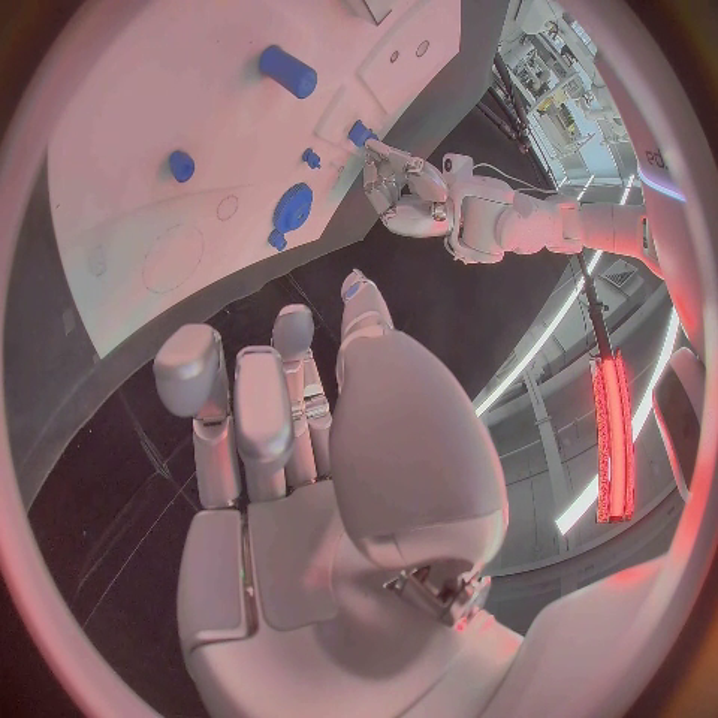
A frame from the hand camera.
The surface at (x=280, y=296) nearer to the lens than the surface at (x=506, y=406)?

yes

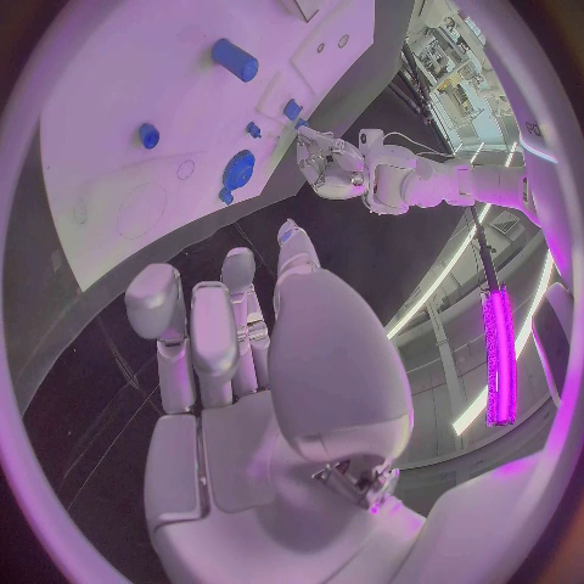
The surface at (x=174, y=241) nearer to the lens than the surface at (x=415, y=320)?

yes

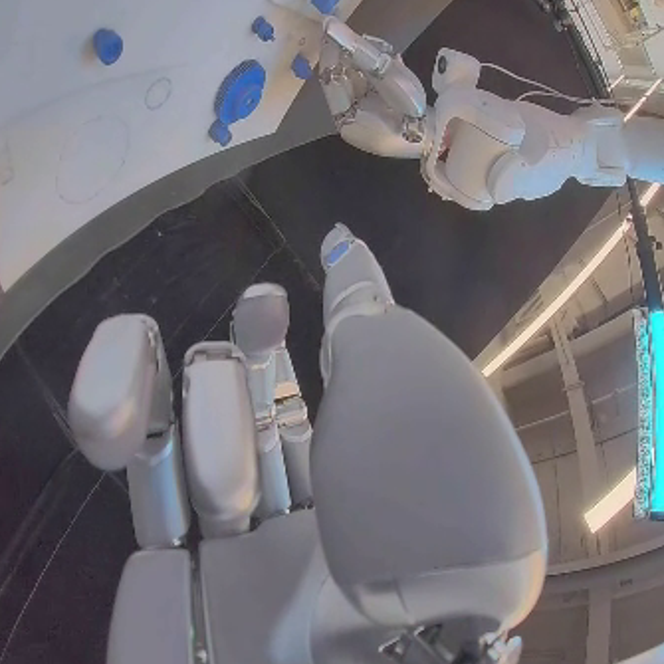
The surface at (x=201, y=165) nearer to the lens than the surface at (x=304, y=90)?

yes

